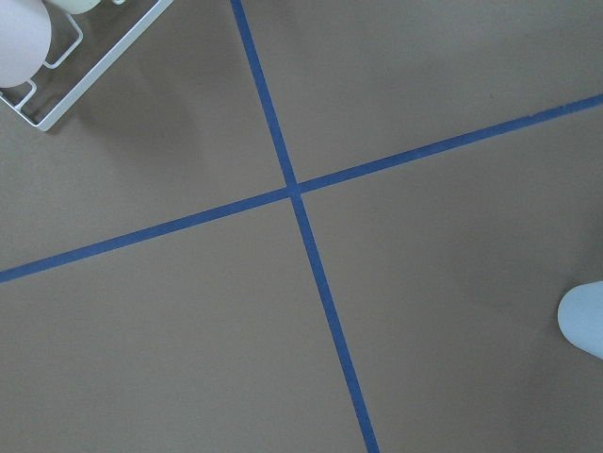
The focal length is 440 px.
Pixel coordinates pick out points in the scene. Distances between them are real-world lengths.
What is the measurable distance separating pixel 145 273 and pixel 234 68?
20.8cm

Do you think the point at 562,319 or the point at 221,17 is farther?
the point at 221,17

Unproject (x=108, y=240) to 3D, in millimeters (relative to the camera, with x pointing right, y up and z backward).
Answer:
(-176, -10, -400)

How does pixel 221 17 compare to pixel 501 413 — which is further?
pixel 221 17

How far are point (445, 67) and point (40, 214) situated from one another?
1.319ft

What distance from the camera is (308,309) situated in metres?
0.394

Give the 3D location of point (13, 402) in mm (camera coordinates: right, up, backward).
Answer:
(-255, -153, -386)

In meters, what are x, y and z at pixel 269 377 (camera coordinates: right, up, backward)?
(-0.028, -0.131, -0.388)

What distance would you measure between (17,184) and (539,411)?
0.515 meters

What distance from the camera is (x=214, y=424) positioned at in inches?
15.12

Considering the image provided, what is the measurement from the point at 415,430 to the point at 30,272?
37.2cm

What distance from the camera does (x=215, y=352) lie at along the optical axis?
390 mm

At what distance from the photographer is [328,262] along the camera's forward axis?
0.398 m

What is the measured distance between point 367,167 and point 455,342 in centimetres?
17.6

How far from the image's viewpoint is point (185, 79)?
0.415 meters

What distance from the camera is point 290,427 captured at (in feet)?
1.260

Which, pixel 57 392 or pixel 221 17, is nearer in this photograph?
pixel 57 392

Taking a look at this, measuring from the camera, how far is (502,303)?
39.5 centimetres

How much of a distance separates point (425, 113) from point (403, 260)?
13.9cm

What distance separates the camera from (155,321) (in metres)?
0.393

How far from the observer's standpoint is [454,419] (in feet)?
1.262
